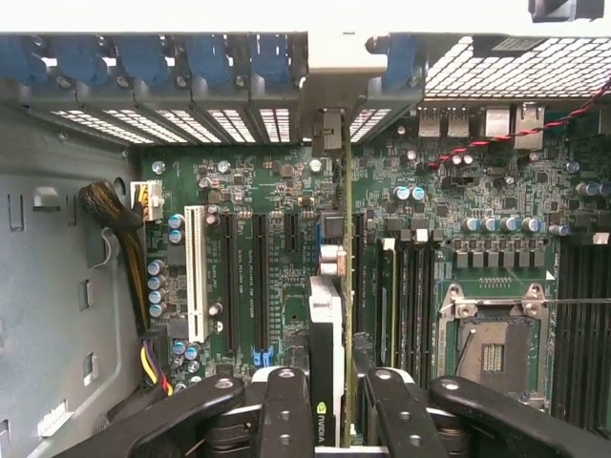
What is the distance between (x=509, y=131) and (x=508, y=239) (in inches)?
2.85

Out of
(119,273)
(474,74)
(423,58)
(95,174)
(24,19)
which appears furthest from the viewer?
(119,273)

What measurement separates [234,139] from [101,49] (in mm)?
98

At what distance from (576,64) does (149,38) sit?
16.7cm

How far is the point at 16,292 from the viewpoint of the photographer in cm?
14.0

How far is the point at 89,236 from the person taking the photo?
19.0 centimetres

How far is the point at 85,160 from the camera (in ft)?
0.614

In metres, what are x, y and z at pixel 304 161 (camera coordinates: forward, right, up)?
(0.242, 0.000, 0.046)

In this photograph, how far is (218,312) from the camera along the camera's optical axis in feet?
0.806

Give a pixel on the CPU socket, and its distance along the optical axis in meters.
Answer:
[492, 348], 0.254 meters

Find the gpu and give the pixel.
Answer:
(325, 363)

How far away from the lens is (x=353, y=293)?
0.250 metres

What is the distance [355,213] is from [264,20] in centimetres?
15.6

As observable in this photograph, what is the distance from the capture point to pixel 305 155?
0.241 m

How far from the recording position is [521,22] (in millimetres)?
92

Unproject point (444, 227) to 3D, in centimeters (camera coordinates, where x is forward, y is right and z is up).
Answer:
(24.8, 9.2, 0.4)

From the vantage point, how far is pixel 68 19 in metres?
0.089

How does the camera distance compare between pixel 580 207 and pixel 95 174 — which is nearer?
pixel 95 174

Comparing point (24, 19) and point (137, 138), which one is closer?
point (24, 19)
